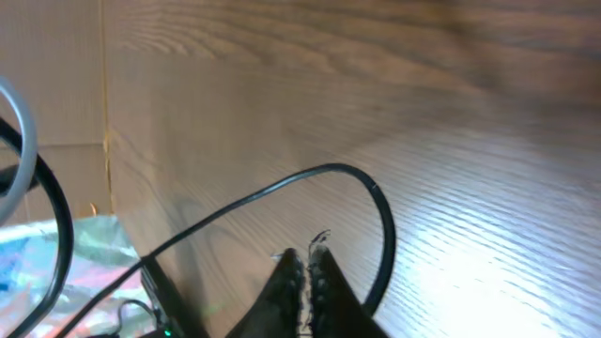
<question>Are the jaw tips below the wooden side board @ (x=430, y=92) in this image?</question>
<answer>Yes.</answer>
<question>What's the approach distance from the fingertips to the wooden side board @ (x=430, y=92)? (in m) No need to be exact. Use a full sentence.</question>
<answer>Ignoring sideways offset, the wooden side board @ (x=430, y=92) is ahead of the fingertips along the approach axis by 0.09 meters.</answer>
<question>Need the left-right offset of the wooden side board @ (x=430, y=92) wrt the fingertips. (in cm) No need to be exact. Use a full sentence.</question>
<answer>The lateral move that lines the hand up with the wooden side board @ (x=430, y=92) is 7 centimeters to the right.</answer>
